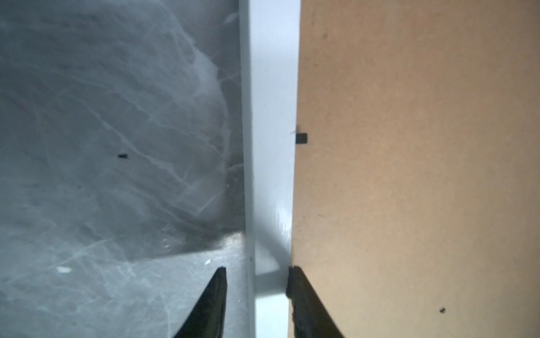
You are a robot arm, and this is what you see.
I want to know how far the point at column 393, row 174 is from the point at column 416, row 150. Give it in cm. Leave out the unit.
1.7

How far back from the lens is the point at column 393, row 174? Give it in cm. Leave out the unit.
10.3

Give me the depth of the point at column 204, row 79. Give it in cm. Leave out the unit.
8.8

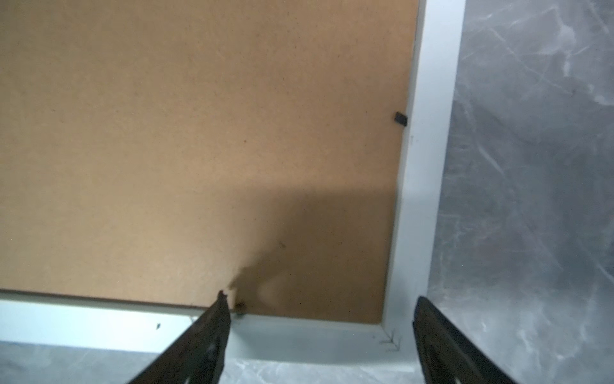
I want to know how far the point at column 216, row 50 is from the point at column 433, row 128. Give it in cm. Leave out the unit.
10.5

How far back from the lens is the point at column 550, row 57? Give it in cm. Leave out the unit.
12.1

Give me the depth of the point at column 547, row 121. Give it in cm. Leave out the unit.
12.3

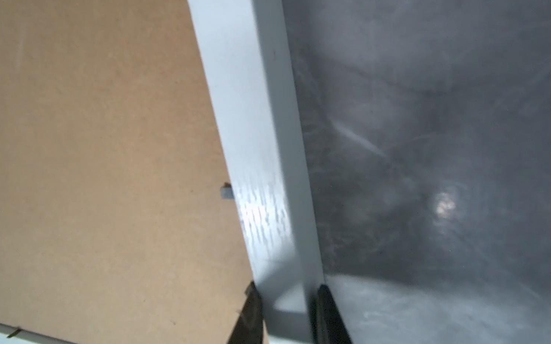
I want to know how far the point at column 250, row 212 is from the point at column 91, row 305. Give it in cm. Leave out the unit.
14.5

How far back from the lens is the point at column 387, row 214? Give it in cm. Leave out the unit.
8.9

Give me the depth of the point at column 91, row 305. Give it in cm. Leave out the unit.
16.1

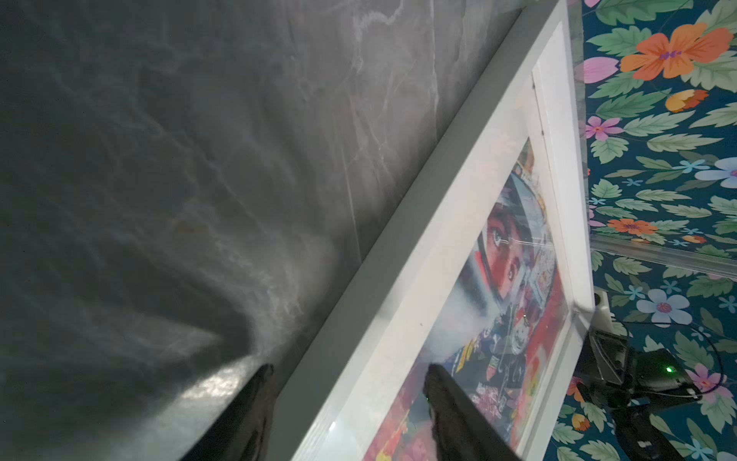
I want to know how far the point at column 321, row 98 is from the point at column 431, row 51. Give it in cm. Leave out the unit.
7.5

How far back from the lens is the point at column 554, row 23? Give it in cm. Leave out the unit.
17.1

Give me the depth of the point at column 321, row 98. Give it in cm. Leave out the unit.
9.9

